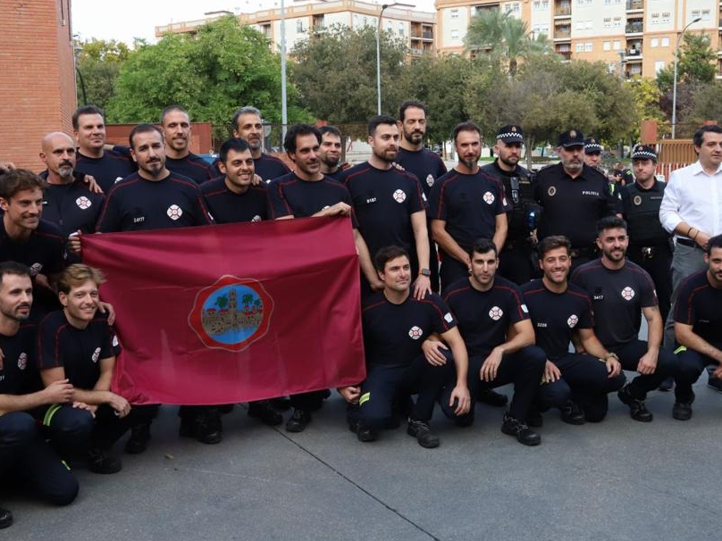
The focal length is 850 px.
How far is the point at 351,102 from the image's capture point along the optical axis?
49665 mm

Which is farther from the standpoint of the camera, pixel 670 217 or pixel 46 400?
pixel 670 217

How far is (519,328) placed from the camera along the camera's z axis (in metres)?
6.02

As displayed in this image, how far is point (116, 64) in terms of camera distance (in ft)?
200

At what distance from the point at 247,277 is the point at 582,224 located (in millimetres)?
3025

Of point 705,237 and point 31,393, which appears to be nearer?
point 31,393

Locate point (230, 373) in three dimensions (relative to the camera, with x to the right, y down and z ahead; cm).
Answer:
(-91, 71, 586)

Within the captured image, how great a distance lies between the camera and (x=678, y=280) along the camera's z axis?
7595mm

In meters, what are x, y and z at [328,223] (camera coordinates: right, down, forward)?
(-0.24, -0.34, 6.12)

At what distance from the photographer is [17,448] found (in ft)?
14.8

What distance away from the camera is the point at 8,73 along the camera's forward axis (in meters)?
14.9

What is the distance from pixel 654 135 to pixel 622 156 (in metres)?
15.5

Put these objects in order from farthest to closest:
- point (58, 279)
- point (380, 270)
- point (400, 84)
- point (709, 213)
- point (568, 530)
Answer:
point (400, 84), point (709, 213), point (380, 270), point (58, 279), point (568, 530)

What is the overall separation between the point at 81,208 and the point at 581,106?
39345 millimetres

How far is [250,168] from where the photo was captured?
5973 mm

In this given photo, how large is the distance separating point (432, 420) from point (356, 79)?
45.0m

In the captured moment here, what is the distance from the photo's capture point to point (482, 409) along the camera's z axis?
6539mm

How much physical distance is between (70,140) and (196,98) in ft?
113

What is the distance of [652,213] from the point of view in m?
7.86

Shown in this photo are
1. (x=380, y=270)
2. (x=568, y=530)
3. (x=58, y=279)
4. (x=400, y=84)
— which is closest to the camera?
(x=568, y=530)

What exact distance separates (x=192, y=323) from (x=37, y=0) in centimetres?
1156

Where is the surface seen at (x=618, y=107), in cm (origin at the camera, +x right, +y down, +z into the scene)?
(1349, -855, 4543)

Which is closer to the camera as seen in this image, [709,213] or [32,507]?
[32,507]
